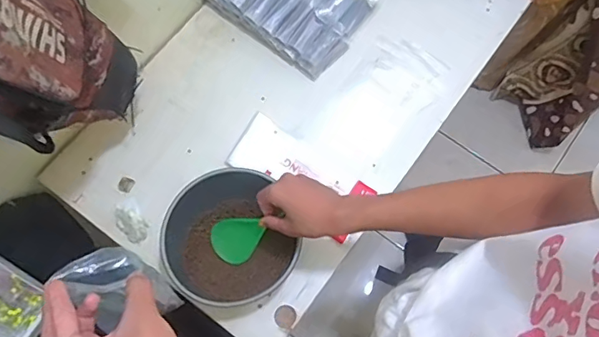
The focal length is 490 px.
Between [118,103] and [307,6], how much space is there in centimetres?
36.8

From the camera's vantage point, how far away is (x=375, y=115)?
85.6 cm

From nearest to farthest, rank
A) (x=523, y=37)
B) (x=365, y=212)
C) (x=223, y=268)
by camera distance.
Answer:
(x=365, y=212) → (x=223, y=268) → (x=523, y=37)

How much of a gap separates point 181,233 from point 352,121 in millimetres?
339

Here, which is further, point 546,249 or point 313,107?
point 313,107

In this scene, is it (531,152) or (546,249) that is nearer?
(546,249)

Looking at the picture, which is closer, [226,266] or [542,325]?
[542,325]

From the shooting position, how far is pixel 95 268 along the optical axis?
0.486m

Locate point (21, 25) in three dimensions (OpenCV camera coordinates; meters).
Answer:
(-0.269, -0.139, 0.511)

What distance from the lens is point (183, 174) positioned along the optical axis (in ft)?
2.796

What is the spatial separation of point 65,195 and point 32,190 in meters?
0.067

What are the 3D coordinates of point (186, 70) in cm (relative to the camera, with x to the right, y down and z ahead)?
(-20.0, -17.7, 91.2)

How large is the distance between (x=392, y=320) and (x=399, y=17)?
60.3 centimetres

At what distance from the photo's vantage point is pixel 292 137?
85.1 centimetres

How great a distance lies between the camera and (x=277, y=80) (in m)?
0.890

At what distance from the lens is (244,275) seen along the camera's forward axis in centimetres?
74.0

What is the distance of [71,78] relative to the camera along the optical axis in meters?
0.580

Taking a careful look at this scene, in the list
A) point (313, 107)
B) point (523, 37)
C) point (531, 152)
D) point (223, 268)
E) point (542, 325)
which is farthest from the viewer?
point (531, 152)

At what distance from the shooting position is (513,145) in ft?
5.013

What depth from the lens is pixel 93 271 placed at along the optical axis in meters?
0.483

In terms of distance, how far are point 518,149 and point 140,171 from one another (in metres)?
1.178

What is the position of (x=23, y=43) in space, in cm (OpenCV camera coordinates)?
(-26.7, -12.1, 51.0)

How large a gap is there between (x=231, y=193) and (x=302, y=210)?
0.236 metres
